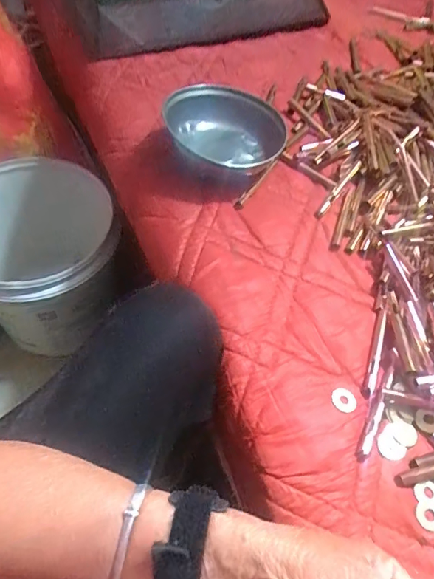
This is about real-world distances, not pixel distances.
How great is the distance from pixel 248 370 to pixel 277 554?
0.163 metres

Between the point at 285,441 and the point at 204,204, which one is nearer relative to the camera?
the point at 285,441

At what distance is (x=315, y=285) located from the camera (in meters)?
0.450

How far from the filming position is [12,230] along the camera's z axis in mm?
900

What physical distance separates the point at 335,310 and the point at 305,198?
148 mm

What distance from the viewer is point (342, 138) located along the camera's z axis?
54.2 centimetres

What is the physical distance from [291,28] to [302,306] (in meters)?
0.483

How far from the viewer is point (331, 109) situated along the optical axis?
579 millimetres

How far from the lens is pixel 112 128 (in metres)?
0.559

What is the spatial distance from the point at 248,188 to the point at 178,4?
0.264m

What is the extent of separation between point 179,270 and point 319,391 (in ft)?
0.582

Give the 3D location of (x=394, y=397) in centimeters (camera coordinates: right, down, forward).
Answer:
(15.2, 9.2, 37.7)

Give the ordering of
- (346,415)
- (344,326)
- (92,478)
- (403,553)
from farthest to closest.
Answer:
(344,326), (346,415), (403,553), (92,478)

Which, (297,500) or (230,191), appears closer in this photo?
(297,500)

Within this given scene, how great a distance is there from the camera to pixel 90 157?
0.900 m

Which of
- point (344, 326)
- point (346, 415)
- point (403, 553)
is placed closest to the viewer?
point (403, 553)

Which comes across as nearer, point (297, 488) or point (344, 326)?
point (297, 488)

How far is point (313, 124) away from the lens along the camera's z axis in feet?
1.903

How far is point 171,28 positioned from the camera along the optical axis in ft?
2.030

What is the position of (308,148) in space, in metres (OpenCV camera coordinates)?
(0.111, -0.171, 0.535)

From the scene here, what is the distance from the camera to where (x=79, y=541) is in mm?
251

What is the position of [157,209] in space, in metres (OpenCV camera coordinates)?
(-0.068, -0.091, 0.503)

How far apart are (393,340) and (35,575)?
13.09 inches
